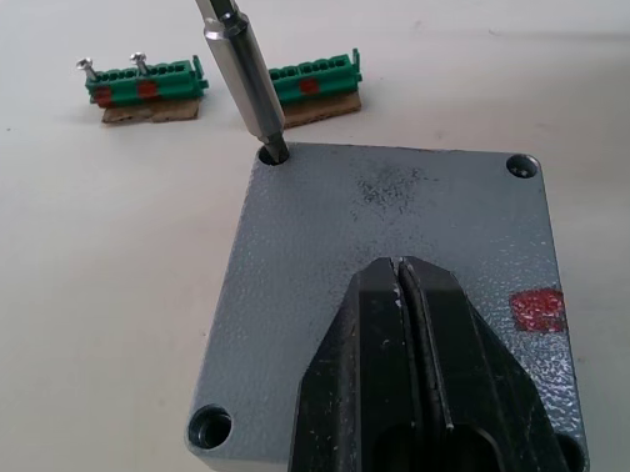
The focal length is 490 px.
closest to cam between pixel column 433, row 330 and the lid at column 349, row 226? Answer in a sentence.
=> Of pixel column 433, row 330 and the lid at column 349, row 226, the one in front from the camera's view is pixel column 433, row 330.
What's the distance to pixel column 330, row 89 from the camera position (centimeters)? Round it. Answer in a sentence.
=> Pixel column 330, row 89 sits 20 cm from the camera.
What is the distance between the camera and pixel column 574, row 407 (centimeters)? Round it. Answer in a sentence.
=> Pixel column 574, row 407 lies at roughly 8 cm from the camera.
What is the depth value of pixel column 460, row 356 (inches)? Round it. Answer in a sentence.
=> The camera is separated from pixel column 460, row 356 by 3 in.
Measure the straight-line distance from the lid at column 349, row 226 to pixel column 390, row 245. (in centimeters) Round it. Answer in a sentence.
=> As the crow flies, the lid at column 349, row 226 to pixel column 390, row 245 is 1 cm.
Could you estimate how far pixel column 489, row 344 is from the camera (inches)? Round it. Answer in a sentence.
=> In this image, the depth of pixel column 489, row 344 is roughly 3 in.
